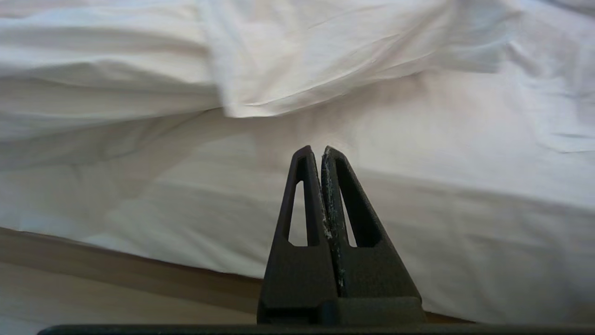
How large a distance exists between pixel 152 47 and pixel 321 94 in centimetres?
18.2

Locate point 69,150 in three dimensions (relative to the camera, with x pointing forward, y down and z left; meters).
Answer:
(0.372, -0.023, 0.288)

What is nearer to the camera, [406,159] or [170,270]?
[406,159]

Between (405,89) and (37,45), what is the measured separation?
0.426 metres

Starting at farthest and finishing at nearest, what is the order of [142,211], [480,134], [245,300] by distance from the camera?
[245,300] → [142,211] → [480,134]

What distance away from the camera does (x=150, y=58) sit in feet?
0.991

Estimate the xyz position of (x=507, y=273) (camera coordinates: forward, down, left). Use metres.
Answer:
(0.354, 0.126, -0.247)

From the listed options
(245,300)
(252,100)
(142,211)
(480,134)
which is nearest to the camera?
(252,100)

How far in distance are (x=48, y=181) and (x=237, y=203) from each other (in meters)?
0.333

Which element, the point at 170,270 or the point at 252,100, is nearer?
the point at 252,100

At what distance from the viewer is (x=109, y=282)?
801 mm

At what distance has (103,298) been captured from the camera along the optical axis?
79.2 centimetres

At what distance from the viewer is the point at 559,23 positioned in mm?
537

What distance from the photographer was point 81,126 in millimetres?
324

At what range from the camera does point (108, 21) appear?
28.8 cm

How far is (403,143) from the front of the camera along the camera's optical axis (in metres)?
0.373

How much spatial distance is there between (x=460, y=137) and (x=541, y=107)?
14.8 cm

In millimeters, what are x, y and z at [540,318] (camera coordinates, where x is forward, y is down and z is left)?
(379, 191, -307)

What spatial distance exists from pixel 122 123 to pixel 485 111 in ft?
1.587

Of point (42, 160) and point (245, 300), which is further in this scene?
point (245, 300)

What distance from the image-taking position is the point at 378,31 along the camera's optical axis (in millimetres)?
344

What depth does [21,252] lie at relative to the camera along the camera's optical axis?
822 millimetres

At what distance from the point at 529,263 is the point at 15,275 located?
4.007 feet
